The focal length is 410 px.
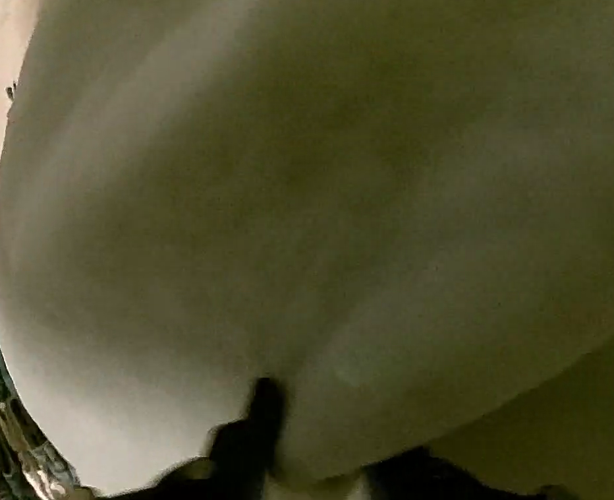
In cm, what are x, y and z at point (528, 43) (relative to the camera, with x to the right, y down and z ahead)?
(4.3, -4.2, 6.3)

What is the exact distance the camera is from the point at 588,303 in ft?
0.208

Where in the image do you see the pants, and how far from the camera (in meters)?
(417, 136), 0.076 meters

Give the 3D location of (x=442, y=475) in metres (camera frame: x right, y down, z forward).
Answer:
(0.027, 0.044, 0.066)

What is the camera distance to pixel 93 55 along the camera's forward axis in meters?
0.114

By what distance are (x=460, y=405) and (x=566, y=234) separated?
1.62 inches

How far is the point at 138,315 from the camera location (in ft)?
0.364

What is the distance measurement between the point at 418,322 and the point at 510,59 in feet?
0.186

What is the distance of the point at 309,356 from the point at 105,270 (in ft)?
0.230

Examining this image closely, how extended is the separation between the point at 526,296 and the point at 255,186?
6.3 cm

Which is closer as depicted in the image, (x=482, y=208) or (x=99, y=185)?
(x=482, y=208)

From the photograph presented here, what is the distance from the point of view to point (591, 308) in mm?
63

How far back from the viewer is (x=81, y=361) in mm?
126

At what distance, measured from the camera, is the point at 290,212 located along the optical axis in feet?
0.295

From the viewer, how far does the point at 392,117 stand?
0.078 m

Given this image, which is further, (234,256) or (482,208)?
(234,256)

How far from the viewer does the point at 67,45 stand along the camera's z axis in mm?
120

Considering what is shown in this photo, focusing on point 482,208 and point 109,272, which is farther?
point 109,272
